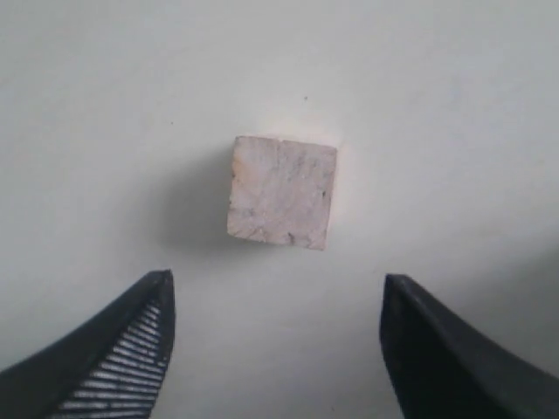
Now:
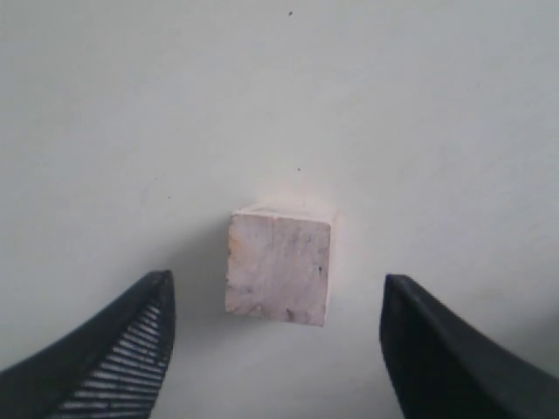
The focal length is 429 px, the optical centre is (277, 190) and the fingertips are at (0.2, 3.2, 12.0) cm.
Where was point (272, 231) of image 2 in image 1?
[278, 154]
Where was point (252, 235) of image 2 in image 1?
[256, 157]
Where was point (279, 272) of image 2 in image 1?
[282, 196]
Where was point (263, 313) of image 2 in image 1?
[264, 237]
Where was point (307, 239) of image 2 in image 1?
[312, 163]
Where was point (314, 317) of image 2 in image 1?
[315, 241]
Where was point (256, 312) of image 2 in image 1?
[258, 236]
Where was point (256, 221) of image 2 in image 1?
[261, 143]
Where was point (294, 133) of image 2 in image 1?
[301, 61]
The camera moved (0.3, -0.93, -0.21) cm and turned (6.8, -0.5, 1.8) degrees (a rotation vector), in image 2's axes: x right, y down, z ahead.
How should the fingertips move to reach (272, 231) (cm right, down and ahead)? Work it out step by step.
In image 1: (278, 154)
Lens distortion: small
With the camera's turn undone = (278, 154) rotated by (-6.8, 0.5, -1.8) degrees = (281, 205)
Disparity in y = 205 - 231 = -26 px
Pixels from centre = 205 - 190 = 15 px
Depth = (focal length * move down - pixels from centre * move ahead) / disparity = (429 * (-0.93) - 15 * (-0.21)) / (-26) = (-398.97 - (-3.15)) / (-26) = -395.82 / (-26) = 15.2 cm
Right of the camera = (x - centre x) * depth / focal length = (272 - 277) * 15.2 / 429 = -0.2 cm
Down from the camera = (y - centre y) * depth / focal length = (231 - 190) * 15.2 / 429 = 1.5 cm
Offset = (right, down, depth) - fingertips = (-0.2, 1.5, 15.2) - (0.2, 3.2, 12.0) = (-0.4, -1.7, 3.2) cm
Would the fingertips close on that exact spot? no
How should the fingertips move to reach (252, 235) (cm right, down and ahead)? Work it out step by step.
In image 1: (256, 157)
Lens distortion: small
With the camera's turn undone = (256, 157) rotated by (-6.8, 0.5, -1.8) degrees = (260, 209)
Disparity in y = 209 - 235 = -26 px
Pixels from centre = 209 - 190 = 19 px
Depth = (focal length * move down - pixels from centre * move ahead) / disparity = (429 * (-0.93) - 19 * (-0.21)) / (-26) = (-398.97 - (-3.99)) / (-26) = -394.98 / (-26) = 15.2 cm
Right of the camera = (x - centre x) * depth / focal length = (252 - 277) * 15.2 / 429 = -0.9 cm
Down from the camera = (y - centre y) * depth / focal length = (235 - 190) * 15.2 / 429 = 1.6 cm
Offset = (right, down, depth) - fingertips = (-0.9, 1.6, 15.2) - (0.2, 3.2, 12.0) = (-1.1, -1.6, 3.2) cm
Would the fingertips close on that exact spot? no
